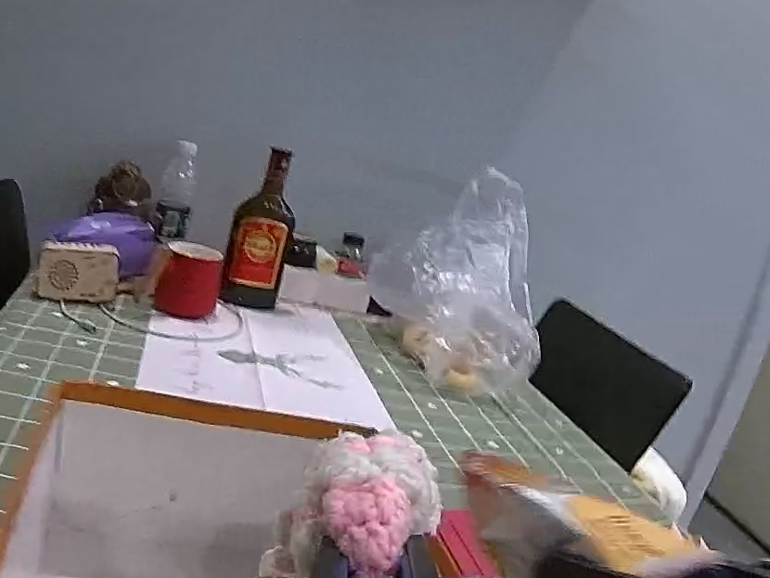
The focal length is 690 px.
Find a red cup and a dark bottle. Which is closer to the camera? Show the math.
Red cup: pixel (189, 276), depth ≈ 88.7 cm
Dark bottle: pixel (262, 240), depth ≈ 100.6 cm
Comparison: 88.7 < 100.6
Answer: red cup
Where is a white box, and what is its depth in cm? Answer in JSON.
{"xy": [119, 500], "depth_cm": 42.4}
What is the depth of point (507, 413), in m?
0.915
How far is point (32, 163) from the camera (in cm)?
101.5
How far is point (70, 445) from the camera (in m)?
0.401
